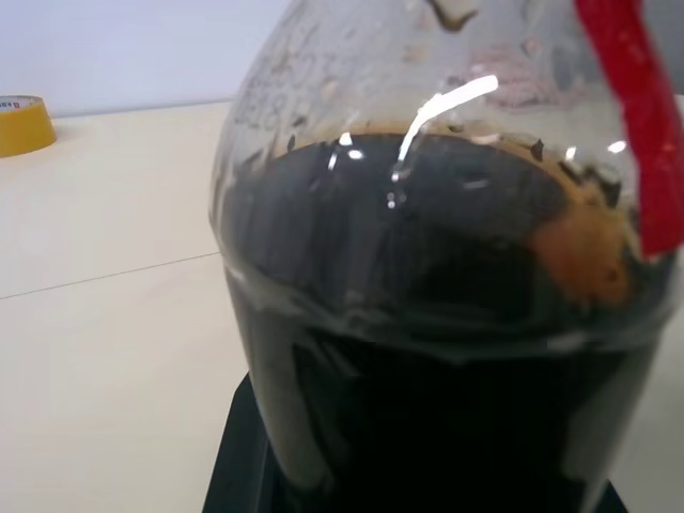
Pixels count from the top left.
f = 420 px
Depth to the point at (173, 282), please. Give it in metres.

0.214 metres

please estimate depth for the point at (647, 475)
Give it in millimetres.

134 millimetres

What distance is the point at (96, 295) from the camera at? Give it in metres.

0.207 metres

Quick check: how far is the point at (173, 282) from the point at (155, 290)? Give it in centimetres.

0.9 centimetres

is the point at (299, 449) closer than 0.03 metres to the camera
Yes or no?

no

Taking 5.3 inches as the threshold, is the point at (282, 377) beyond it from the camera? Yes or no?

no

